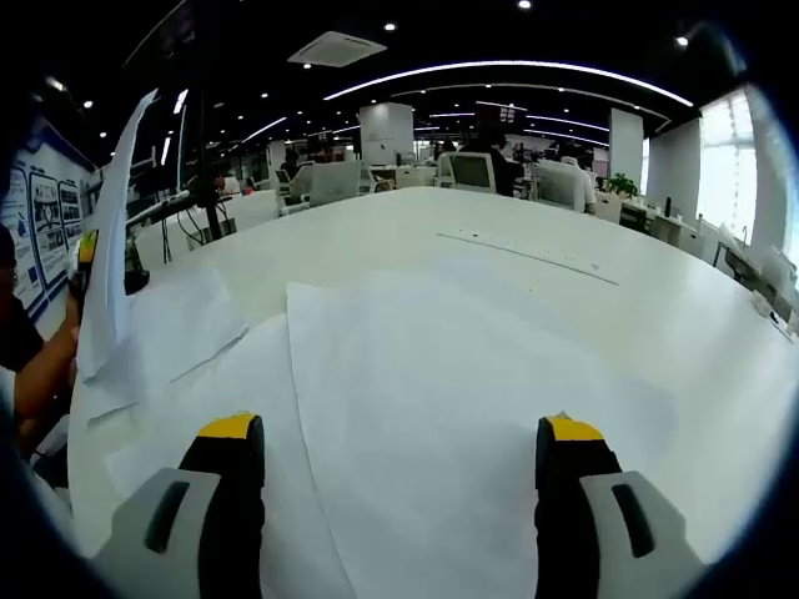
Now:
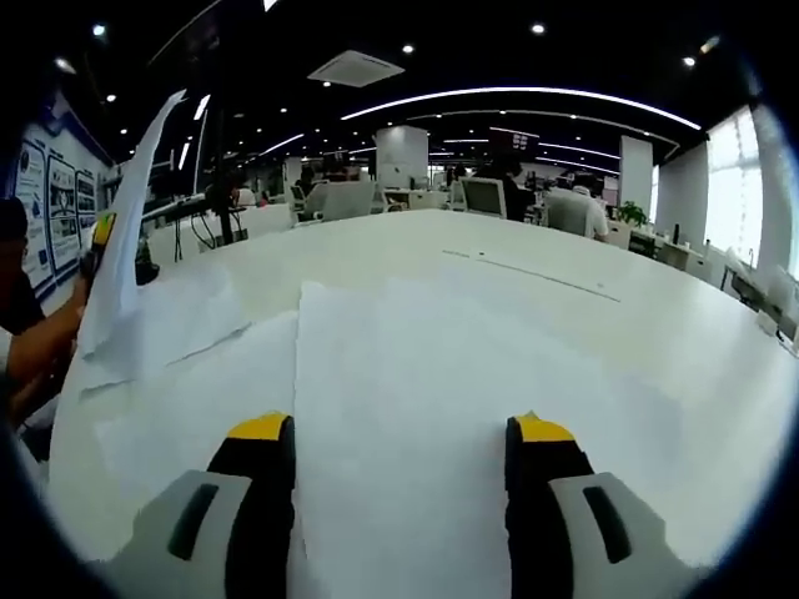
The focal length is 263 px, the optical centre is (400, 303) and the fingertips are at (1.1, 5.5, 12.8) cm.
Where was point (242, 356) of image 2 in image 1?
[239, 366]
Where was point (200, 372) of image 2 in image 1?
[201, 388]
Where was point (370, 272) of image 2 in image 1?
[362, 264]
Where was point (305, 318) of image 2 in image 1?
[300, 321]
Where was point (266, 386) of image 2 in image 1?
[269, 397]
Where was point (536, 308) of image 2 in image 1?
[532, 297]
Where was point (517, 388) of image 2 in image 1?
[513, 381]
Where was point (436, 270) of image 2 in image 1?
[429, 257]
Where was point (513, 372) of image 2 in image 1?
[511, 366]
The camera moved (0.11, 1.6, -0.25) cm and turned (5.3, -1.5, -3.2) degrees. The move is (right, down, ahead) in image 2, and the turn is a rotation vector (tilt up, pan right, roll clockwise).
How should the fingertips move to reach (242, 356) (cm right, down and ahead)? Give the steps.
In image 1: (239, 366)
Lens distortion: large, but it has little effect on this depth
Corrected for the turn = (239, 366) rotated by (-5.3, 1.5, 3.2) degrees = (240, 382)
Disparity in y = 382 - 356 = 26 px
Pixels from centre = 382 - 303 = 79 px
Depth = (focal length × move down - pixels from centre × move ahead) / disparity = (263 × 1.6 - 79 × (-0.25)) / 26 = (420.8 - (-19.75)) / 26 = 440.55 / 26 = 16.9 cm
Right of the camera ≈ -11.8 cm
Down from the camera ≈ 4.0 cm
From the fingertips = (right, down, depth) - fingertips = (-11.8, 4.0, 16.9) - (1.1, 5.5, 12.8) = (-12.9, -1.5, 4.1) cm
Would the fingertips close on that exact spot? no
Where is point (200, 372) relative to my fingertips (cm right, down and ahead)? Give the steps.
In image 1: (201, 388)
Lens distortion: too large to triangulate
Depth ≈ 14.3 cm
Right of the camera ≈ -14.3 cm
Down from the camera ≈ 5.0 cm
From the fingertips = (right, down, depth) - fingertips = (-14.3, 5.0, 14.3) - (1.1, 5.5, 12.8) = (-15.4, -0.5, 1.5) cm
Would the fingertips close on that exact spot? no
